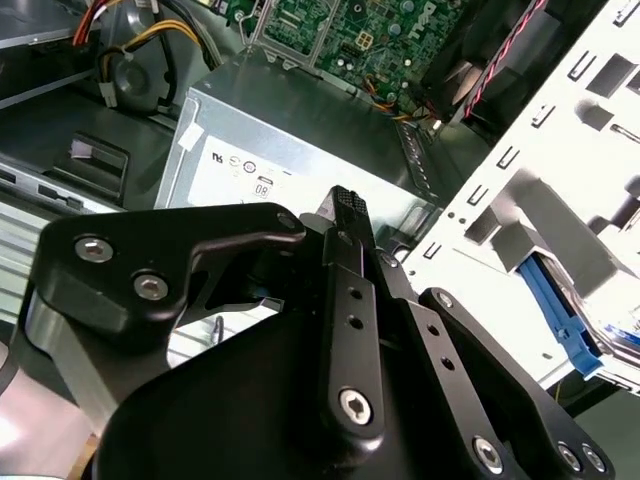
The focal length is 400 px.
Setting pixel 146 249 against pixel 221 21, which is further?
pixel 221 21

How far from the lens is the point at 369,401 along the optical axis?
0.215ft

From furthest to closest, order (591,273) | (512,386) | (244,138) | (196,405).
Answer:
1. (591,273)
2. (244,138)
3. (512,386)
4. (196,405)

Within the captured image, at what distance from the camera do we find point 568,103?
0.543 feet

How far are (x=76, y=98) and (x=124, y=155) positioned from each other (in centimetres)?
16.3

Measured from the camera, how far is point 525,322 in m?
0.47

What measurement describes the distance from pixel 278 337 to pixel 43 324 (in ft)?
0.14

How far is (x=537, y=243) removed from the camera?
0.36 metres

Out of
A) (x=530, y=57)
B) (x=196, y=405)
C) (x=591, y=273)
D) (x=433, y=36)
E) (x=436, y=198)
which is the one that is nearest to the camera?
(x=196, y=405)

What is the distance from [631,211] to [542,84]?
0.29 metres

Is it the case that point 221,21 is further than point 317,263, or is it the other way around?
point 221,21

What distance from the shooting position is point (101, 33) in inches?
11.99

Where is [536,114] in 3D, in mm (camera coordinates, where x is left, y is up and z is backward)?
(-94, 53, -169)

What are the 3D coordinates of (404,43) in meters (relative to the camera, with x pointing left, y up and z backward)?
(-0.063, 0.144, -0.290)

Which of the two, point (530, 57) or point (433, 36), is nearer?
point (530, 57)

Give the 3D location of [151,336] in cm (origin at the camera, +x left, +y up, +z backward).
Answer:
(2.9, -1.7, -6.9)

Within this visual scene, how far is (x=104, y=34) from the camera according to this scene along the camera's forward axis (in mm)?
306

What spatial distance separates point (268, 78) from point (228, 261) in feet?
0.62

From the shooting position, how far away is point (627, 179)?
35.6cm

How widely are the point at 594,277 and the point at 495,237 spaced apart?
0.485 ft

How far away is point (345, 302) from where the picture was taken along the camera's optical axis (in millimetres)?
88

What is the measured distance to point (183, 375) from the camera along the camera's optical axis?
0.06 metres

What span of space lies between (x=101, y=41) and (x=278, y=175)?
0.22 meters
